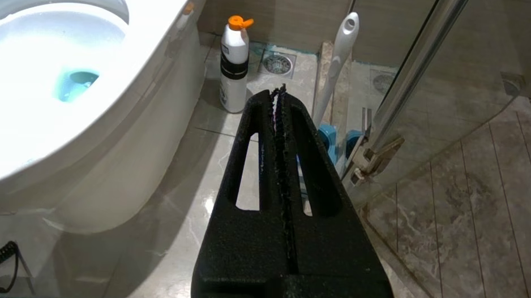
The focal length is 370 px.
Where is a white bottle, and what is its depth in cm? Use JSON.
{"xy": [234, 42], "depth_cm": 78.0}
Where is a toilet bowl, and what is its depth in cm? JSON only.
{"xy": [40, 71], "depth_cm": 66.5}
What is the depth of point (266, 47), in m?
1.118
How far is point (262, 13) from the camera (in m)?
1.046
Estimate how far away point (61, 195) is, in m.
0.513
